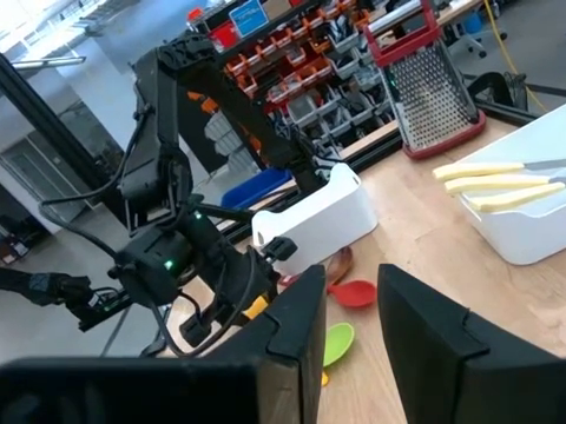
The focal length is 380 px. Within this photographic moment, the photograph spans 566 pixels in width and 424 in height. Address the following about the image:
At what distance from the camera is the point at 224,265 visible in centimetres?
46.9

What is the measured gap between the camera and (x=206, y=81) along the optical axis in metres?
0.609

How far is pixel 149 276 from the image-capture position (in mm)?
402

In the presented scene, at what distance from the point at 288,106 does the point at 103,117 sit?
349.9cm

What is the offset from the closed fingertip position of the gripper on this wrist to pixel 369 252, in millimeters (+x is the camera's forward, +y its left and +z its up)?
(454, -111, -42)

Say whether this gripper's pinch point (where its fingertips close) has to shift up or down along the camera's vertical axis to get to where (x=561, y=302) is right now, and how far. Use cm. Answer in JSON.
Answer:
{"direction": "down", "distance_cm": 6.6}

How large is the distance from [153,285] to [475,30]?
4194 millimetres

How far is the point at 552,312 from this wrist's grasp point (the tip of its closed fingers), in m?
0.331

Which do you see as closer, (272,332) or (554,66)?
(272,332)

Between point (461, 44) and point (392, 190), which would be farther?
point (461, 44)

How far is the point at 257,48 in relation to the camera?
2168 mm

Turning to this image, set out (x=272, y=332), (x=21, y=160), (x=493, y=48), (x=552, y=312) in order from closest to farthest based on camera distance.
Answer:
(x=272, y=332)
(x=552, y=312)
(x=493, y=48)
(x=21, y=160)

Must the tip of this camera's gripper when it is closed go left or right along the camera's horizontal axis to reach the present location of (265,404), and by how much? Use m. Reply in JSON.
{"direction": "left", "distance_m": 0.021}

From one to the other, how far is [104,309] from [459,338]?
3.279 feet

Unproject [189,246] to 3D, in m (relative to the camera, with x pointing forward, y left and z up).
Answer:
(0.447, 0.107, -0.040)

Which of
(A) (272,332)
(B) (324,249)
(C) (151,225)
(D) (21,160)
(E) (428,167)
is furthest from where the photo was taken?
(D) (21,160)

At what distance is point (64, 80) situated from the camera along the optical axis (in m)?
4.780

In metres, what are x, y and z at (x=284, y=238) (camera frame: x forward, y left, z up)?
(0.523, -0.003, -0.036)

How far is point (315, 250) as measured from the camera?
0.595 metres

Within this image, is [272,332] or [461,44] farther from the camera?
[461,44]

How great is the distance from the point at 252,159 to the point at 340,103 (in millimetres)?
837

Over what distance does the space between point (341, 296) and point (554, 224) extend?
258 millimetres

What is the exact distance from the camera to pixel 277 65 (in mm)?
2261

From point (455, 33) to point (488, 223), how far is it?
154.32 inches

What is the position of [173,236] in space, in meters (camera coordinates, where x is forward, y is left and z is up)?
(0.438, 0.121, -0.027)

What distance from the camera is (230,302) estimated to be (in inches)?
18.10

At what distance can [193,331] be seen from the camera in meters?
0.465
